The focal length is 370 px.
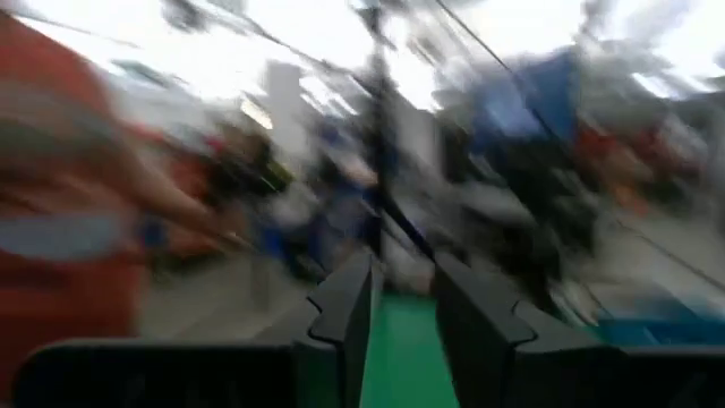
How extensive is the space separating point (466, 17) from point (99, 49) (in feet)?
9.438

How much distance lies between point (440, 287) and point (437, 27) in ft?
9.877

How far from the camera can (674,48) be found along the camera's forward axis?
249.2cm

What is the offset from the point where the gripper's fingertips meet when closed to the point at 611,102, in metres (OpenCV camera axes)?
(1.707, -0.747, 2.462)

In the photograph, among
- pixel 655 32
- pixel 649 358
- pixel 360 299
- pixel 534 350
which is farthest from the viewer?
pixel 655 32

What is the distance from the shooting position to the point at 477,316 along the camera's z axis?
0.074 metres

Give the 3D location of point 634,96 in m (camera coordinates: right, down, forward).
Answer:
(1.857, -0.757, 2.532)

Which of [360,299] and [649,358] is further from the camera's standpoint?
[360,299]

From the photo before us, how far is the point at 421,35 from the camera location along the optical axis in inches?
108.91

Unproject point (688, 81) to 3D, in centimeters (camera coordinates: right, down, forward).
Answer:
(216.9, -84.5, 246.9)

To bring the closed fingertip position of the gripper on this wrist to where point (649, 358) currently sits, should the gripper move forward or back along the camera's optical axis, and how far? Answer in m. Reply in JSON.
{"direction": "back", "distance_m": 0.074}

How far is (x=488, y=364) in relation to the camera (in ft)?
0.229

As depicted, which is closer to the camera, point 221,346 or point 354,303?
point 221,346

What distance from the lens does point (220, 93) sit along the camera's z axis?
10.392ft

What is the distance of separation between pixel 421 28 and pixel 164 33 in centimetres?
215.9

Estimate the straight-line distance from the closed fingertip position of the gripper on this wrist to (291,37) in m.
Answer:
3.287

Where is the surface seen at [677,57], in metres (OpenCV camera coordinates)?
(2.115, -1.013, 2.486)

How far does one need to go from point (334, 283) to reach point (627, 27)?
10.944ft

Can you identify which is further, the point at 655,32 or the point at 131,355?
the point at 655,32

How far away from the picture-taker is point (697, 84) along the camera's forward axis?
8.046ft

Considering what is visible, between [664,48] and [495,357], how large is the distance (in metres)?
3.356

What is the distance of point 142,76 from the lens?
2.959 meters

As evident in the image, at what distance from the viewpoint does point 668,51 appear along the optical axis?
2.500 meters

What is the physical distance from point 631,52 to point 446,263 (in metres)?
3.244

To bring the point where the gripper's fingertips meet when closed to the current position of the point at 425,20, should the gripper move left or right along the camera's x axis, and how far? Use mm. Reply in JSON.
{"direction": "right", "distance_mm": 432}

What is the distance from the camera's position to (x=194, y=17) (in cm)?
313.1

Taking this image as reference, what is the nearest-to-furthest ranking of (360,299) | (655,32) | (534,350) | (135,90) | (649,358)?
1. (649,358)
2. (534,350)
3. (360,299)
4. (655,32)
5. (135,90)
